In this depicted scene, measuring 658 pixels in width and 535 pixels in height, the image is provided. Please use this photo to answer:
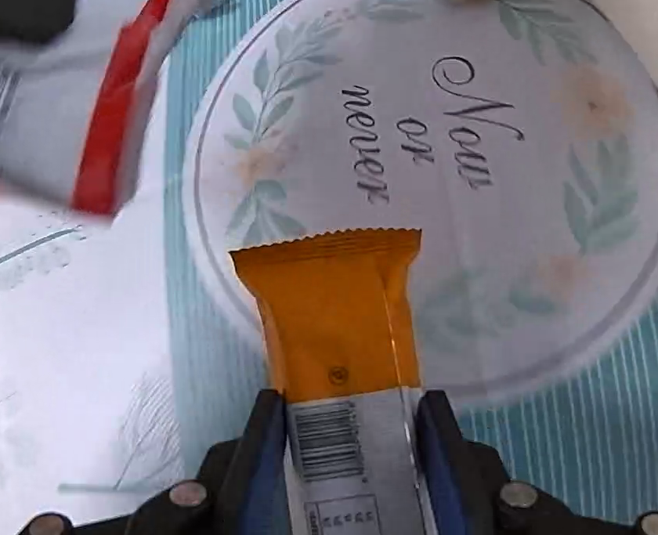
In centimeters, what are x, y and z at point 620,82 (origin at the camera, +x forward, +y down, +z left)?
(15.9, -7.7, -11.8)

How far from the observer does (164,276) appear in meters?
0.208

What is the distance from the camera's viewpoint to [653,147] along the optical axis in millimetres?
151

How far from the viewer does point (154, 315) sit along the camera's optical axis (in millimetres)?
205

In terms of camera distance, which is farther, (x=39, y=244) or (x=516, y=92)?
(x=39, y=244)

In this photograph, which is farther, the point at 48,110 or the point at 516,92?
the point at 516,92

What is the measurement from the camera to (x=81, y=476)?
8.01 inches

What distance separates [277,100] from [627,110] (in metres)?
0.151

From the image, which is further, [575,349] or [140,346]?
[140,346]

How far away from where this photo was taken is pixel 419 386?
118mm

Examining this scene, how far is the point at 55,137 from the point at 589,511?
0.641 feet

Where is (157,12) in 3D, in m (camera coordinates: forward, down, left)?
(0.109, -0.068, 0.046)

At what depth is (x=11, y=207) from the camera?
0.263 meters

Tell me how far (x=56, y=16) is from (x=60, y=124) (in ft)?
0.089

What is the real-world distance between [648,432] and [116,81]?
19.4 centimetres

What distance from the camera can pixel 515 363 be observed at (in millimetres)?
154

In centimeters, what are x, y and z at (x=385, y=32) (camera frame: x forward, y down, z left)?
(19.8, -10.7, -2.4)

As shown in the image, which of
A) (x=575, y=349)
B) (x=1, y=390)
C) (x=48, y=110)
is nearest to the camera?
(x=48, y=110)

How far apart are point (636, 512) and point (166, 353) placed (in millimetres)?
200

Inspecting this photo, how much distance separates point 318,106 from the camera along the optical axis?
0.657 ft

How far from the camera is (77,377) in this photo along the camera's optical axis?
21.5 centimetres

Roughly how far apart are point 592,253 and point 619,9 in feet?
0.313

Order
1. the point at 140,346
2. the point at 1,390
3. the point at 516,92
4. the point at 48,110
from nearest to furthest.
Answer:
the point at 48,110
the point at 516,92
the point at 140,346
the point at 1,390
